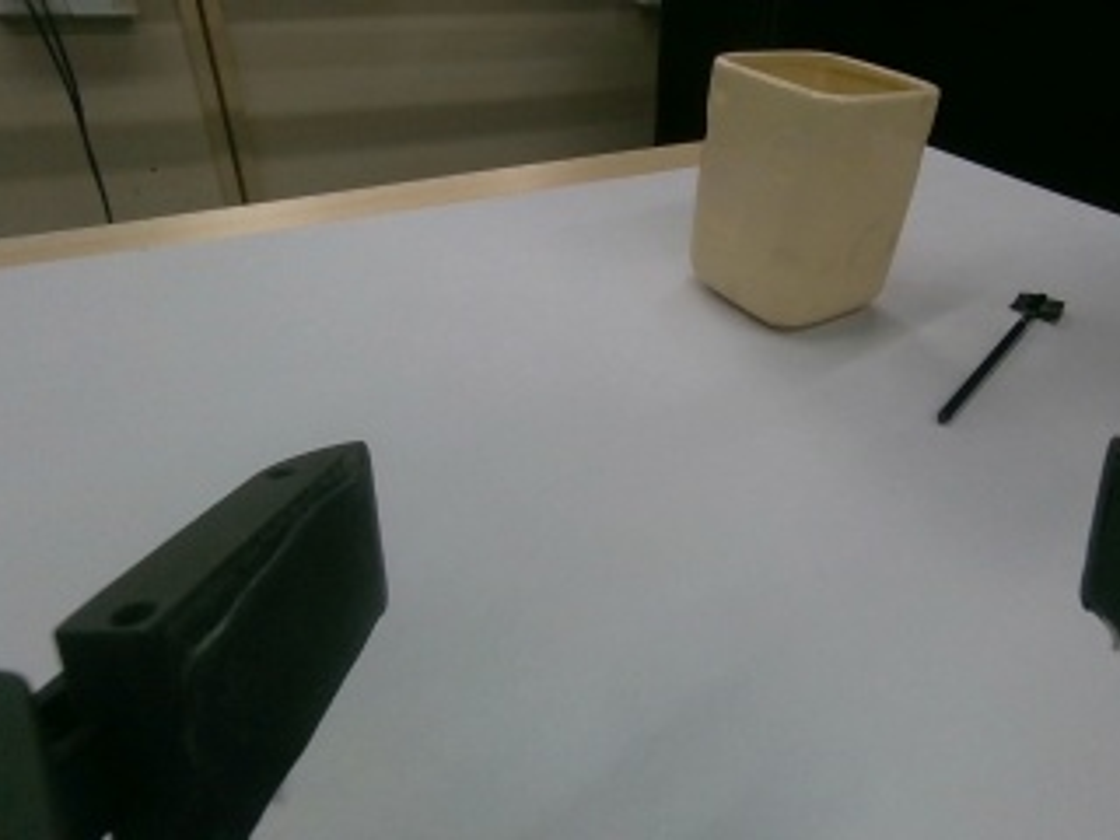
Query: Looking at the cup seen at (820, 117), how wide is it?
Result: 0.098 m.
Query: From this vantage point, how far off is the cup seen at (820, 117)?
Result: 0.305 m.
